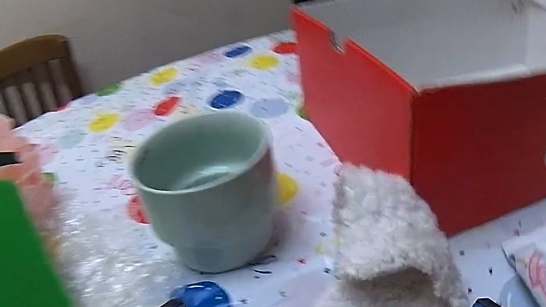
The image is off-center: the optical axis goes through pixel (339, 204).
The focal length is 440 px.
In inches, what is the displacement from the camera's optical center to the pale green cup? Use the axes x right, y down, z forward. (-4.1, -0.9, 11.2)
How many inches is the green sponge from the camera along each axis? The axes are x right, y down, z forward; give signed x, y, z. (-7.5, 1.7, 7.7)
